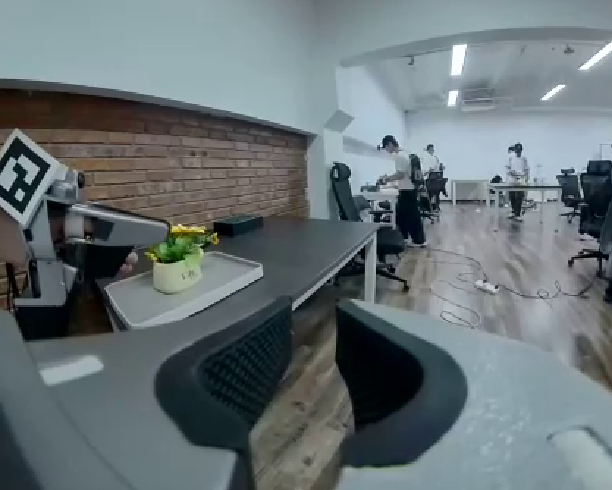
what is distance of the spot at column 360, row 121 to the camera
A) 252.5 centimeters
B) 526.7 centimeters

A

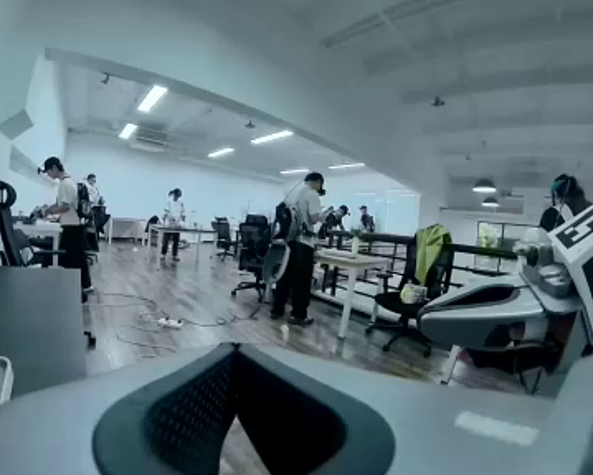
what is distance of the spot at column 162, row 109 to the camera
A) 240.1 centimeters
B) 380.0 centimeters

B

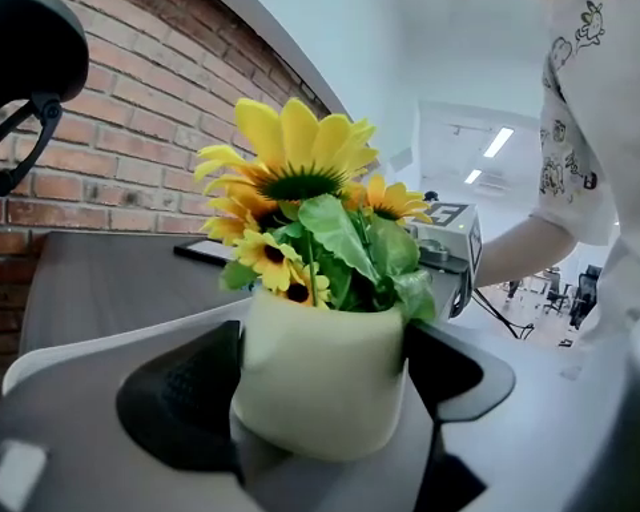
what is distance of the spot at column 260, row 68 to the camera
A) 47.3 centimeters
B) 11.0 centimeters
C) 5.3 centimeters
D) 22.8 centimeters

A

